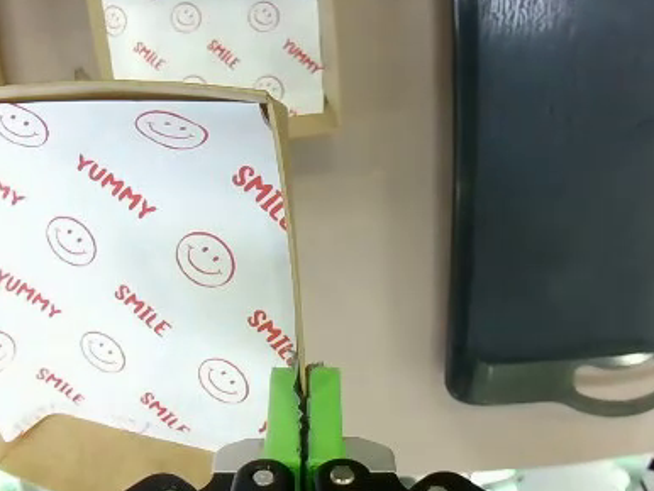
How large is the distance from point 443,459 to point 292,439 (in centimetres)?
41.5

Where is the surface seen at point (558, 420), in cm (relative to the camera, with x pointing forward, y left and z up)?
(47.3, -19.2, -14.5)

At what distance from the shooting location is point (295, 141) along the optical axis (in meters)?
0.371

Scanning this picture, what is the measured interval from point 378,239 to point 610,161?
0.160m

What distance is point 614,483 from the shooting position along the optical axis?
0.659 metres

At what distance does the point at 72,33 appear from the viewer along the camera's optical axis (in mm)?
341

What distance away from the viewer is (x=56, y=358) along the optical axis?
185 millimetres

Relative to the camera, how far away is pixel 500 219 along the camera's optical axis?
0.383 m

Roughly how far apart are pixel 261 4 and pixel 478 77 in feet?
0.431

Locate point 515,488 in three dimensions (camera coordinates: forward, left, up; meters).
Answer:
(0.700, -0.236, -0.300)

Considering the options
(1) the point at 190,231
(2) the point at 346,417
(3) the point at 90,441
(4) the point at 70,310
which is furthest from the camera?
(2) the point at 346,417

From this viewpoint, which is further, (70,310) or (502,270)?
(502,270)

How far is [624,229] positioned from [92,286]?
1.131ft

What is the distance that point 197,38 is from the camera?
0.341 m

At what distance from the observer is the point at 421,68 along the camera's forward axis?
346mm

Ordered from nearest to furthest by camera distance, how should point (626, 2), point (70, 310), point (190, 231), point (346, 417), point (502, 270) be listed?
point (190, 231)
point (70, 310)
point (626, 2)
point (502, 270)
point (346, 417)

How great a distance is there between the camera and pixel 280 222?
149mm

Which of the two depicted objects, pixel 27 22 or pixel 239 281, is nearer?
pixel 239 281

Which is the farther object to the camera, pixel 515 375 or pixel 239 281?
pixel 515 375

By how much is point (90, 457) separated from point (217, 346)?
7.2cm

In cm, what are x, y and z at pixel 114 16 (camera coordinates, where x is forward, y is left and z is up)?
(33.4, 12.5, 13.7)

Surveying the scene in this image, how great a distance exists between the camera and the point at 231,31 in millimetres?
339

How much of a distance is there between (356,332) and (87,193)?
307mm
